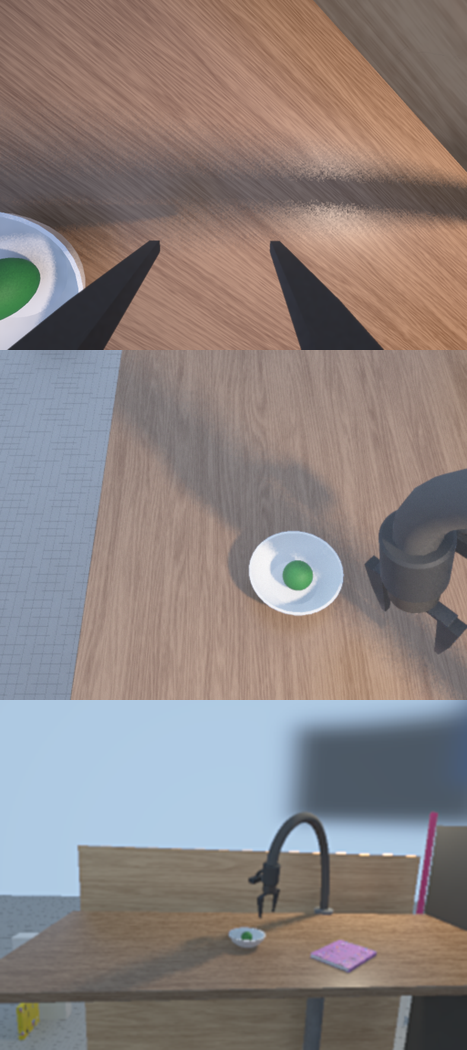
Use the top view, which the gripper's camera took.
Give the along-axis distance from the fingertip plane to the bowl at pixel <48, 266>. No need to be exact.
Approx. 3 cm
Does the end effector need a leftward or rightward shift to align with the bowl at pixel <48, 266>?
Left
